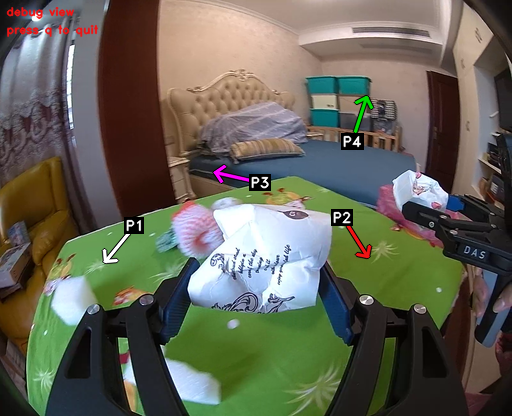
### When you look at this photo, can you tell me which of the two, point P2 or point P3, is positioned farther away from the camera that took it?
point P3

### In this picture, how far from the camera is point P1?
I'd estimate 31.4 cm.

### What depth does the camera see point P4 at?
About 248.6 cm from the camera.

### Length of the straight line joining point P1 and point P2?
It's about 50.8 cm.

